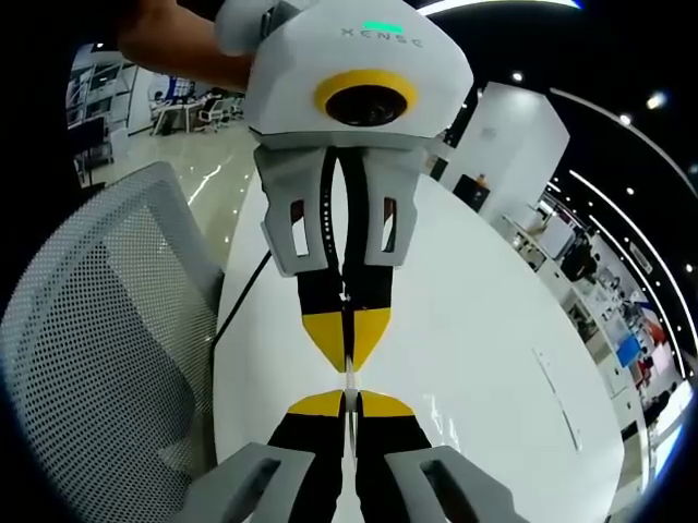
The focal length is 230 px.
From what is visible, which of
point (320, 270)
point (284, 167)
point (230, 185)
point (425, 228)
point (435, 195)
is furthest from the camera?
point (230, 185)

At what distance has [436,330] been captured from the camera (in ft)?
1.080

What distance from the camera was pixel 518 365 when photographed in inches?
13.01

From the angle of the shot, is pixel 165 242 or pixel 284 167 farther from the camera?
pixel 165 242

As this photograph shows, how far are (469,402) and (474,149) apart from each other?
295.3cm

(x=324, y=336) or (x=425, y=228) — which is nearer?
(x=324, y=336)

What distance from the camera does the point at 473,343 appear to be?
1.099 feet

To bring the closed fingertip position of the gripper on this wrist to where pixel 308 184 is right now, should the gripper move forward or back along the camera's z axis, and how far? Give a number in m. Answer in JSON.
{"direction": "back", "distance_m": 0.027}

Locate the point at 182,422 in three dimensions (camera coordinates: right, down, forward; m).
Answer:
(-0.144, 0.126, 0.128)

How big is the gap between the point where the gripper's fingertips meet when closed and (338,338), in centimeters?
2.7

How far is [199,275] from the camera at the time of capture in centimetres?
23.4

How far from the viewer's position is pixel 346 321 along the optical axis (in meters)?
0.125

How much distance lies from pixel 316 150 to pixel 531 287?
0.954 m

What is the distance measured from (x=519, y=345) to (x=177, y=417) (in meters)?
0.571

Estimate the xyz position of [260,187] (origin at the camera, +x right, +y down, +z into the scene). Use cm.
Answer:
(-21.1, -20.8, 48.3)

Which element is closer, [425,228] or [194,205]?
[425,228]

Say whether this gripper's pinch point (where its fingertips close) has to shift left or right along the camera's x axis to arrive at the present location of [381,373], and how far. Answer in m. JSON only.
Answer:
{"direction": "right", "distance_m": 0.025}

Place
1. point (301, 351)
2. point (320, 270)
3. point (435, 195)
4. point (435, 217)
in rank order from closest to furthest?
1. point (320, 270)
2. point (301, 351)
3. point (435, 217)
4. point (435, 195)

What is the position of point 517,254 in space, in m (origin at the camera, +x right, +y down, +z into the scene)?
(0.889, -0.116, 0.977)

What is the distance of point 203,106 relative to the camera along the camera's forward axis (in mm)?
3119

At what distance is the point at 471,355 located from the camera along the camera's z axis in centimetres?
31.1

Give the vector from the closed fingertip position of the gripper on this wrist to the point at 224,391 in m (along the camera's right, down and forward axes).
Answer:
(-0.126, 0.051, 0.041)

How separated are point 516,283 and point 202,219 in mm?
2127

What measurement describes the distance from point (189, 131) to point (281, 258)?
221.56 inches

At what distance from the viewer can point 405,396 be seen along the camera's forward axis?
0.755 feet

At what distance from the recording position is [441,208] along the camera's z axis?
0.913 metres

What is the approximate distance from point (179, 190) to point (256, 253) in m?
0.151
